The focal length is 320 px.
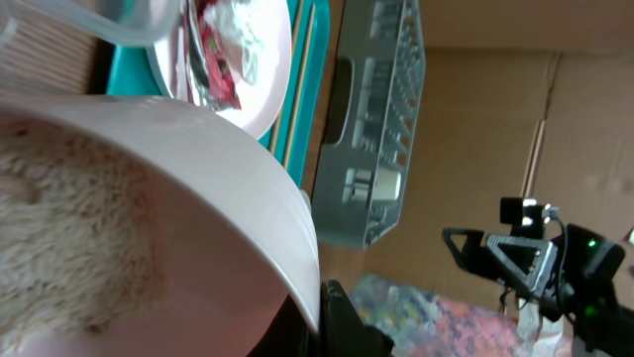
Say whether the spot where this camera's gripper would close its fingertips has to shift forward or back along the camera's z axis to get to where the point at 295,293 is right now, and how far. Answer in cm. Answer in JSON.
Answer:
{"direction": "back", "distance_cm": 3.0}

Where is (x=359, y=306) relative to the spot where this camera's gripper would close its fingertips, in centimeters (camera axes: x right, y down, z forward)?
(14.7, 41.7, 104.4)

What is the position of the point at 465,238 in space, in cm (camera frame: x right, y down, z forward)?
(22.2, 8.9, 48.4)

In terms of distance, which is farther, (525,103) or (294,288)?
(525,103)

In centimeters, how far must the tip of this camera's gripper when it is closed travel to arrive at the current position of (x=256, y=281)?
2.4

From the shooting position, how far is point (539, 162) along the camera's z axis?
0.933 meters

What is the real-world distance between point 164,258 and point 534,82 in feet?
3.720

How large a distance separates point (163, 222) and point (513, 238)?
0.422 meters

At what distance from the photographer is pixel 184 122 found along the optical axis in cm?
7.2

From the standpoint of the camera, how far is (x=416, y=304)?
1.076m

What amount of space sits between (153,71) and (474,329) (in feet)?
3.740

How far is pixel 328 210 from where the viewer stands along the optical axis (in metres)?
0.557

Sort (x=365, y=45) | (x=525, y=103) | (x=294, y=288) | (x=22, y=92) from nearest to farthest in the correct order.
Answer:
(x=294, y=288), (x=22, y=92), (x=365, y=45), (x=525, y=103)

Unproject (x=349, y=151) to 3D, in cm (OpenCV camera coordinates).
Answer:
(5.3, -4.8, 54.9)

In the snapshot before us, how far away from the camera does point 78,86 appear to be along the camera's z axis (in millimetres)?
189

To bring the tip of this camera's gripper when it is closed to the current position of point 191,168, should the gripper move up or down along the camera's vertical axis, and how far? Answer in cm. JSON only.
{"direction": "up", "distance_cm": 3.6}

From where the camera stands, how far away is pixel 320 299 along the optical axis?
78mm

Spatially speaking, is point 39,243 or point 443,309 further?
point 443,309

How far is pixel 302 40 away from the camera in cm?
42.8

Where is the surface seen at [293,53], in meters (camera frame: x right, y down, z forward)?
(-0.031, -0.161, 0.408)

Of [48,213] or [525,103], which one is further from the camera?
[525,103]

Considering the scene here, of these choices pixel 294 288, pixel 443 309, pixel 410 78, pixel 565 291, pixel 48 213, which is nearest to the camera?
pixel 294 288

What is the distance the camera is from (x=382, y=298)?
1115mm

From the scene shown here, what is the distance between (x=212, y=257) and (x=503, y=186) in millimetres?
1038

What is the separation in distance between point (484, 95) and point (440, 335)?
0.780 meters

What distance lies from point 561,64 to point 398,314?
919 millimetres

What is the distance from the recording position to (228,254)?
109 mm
